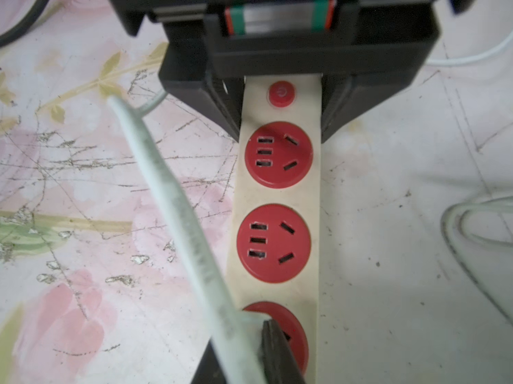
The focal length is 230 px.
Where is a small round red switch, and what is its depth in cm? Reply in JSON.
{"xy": [281, 93], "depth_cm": 13.4}
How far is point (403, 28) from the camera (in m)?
0.073
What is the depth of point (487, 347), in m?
0.119
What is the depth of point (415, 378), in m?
0.121
